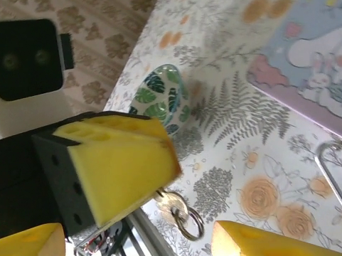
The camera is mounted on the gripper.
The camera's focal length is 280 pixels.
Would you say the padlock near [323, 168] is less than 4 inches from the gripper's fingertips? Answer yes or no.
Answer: no
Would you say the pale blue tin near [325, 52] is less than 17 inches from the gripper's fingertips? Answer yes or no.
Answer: yes
